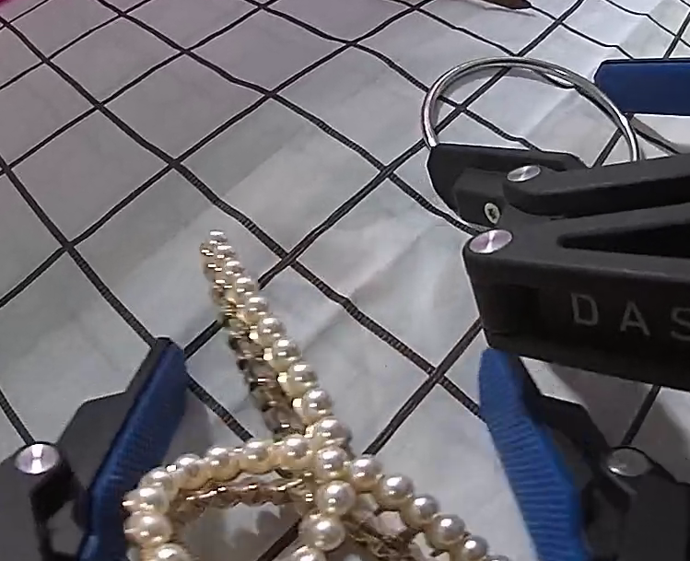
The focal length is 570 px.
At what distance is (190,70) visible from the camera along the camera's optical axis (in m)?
0.183

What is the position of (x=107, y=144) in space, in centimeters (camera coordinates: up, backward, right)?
(4.2, -16.4, -7.5)

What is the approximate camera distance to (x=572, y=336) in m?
0.084

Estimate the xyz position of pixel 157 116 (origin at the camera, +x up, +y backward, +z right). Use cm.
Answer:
(5.2, -17.0, -6.1)

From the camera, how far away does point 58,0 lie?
0.703 feet

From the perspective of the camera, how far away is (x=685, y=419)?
0.121 m

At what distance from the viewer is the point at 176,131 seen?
6.58 inches

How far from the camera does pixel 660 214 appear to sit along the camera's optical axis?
2.99 inches

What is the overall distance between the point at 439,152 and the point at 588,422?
0.082m

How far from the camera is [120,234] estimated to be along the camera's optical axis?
146mm

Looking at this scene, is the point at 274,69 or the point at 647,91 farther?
the point at 274,69

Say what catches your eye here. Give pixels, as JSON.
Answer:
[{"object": "bangle", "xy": [526, 107]}]

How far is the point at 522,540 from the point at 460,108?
13.0cm

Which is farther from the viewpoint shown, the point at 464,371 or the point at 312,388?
the point at 464,371

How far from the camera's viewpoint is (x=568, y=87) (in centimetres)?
18.2

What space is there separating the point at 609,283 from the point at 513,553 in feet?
0.219

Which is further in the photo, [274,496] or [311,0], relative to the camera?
[311,0]

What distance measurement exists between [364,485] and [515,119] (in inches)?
5.12
